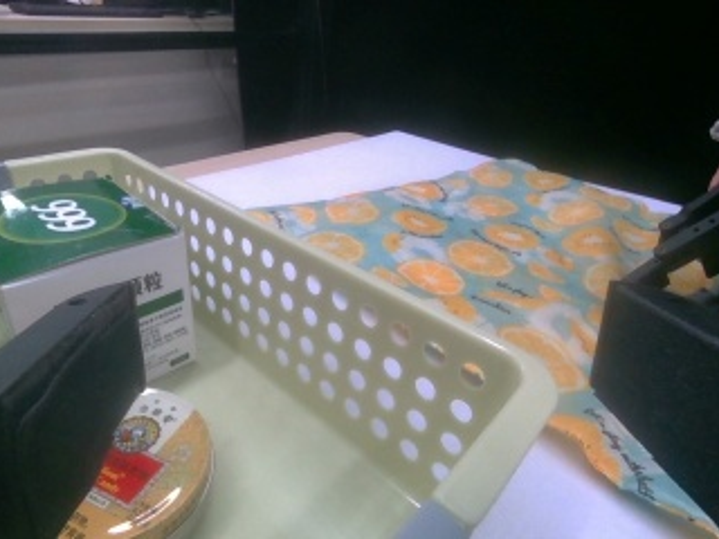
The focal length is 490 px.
**I'm checking: the cloth @ (x=472, y=245) further than 900 mm from the camera?**
Nope.

**I'm checking: the basket @ (x=349, y=293) further than 300 mm from the camera?**
Nope.

**I'm checking: the round tin @ (x=142, y=472) further than 70 mm from the camera?**
Yep.

**I'm checking: the surface at (x=529, y=396) further than 60 mm from the camera?**
Yep.

**I'm checking: the surface at (x=3, y=144) further than 900 mm from the camera?**
Yep.

**I'm checking: the surface at (x=423, y=353) further than 400 mm from the camera?**
Nope.

